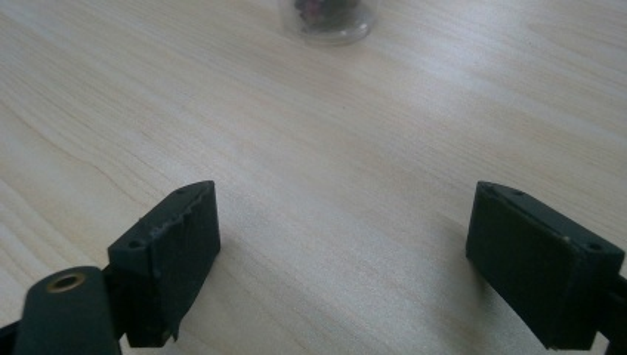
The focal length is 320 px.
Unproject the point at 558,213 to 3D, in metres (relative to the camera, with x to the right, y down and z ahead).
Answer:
(0.053, 0.008, 0.069)

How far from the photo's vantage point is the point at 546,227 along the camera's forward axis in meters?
0.064

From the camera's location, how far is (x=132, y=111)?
13.4 centimetres

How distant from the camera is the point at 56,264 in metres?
0.102

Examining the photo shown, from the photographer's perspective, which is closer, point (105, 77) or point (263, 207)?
point (263, 207)

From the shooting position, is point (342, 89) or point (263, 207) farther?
point (342, 89)

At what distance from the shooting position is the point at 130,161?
0.398ft

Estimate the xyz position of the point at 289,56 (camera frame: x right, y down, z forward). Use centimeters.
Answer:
(-1.1, -5.6, 15.0)

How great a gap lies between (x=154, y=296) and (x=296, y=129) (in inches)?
3.28

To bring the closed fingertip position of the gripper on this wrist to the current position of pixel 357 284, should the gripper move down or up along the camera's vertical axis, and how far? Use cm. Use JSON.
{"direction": "down", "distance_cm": 2.7}

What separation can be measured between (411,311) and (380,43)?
121 millimetres

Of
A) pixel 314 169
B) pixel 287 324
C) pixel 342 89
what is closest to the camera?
pixel 287 324

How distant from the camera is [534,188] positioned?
0.116m

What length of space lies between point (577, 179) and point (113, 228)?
6.54 inches

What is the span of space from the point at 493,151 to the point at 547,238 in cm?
6.8

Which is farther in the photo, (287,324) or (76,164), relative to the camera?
(76,164)

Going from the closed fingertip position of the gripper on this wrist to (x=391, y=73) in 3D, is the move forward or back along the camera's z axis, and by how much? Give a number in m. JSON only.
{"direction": "forward", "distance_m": 0.032}

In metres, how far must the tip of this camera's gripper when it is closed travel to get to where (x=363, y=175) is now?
0.013

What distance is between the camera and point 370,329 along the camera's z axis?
93 mm

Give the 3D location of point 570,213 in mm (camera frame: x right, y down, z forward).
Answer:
(90, 13, 111)

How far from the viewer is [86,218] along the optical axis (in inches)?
4.34

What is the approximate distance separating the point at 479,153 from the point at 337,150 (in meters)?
0.054

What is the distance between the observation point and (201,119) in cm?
13.1

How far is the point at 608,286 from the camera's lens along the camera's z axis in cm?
5.8

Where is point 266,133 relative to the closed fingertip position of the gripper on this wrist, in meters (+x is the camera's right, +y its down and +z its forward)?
(-0.027, -0.024, 0.015)

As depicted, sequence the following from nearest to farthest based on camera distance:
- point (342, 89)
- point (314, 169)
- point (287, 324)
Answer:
point (287, 324) → point (314, 169) → point (342, 89)

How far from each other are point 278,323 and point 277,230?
1.14 inches
